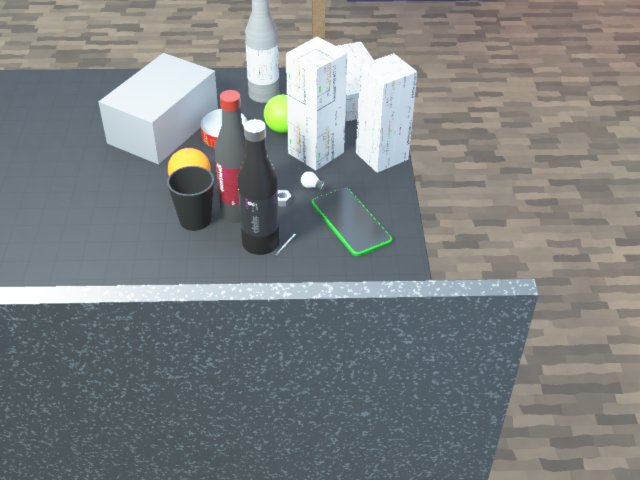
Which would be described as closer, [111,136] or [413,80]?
[413,80]

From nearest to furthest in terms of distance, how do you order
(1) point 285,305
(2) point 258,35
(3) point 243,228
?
(1) point 285,305 → (3) point 243,228 → (2) point 258,35

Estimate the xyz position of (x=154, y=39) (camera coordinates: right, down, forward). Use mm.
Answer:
(-629, -762, 3313)

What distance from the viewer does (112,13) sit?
3.449m

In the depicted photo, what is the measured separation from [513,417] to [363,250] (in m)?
0.916

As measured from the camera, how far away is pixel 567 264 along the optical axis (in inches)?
97.31

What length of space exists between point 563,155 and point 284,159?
5.040 ft

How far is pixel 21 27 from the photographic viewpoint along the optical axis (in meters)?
3.366

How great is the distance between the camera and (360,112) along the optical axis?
59.19 inches

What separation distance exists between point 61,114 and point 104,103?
0.571 ft

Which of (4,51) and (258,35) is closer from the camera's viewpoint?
(258,35)

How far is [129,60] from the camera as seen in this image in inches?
126.24

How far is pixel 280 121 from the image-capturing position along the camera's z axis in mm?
1572

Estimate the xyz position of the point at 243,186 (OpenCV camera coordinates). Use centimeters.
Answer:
(-11.4, -7.9, 129.4)

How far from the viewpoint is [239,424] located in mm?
925

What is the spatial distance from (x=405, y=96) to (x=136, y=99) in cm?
47.0

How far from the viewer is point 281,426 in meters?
0.930

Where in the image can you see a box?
(385,111)
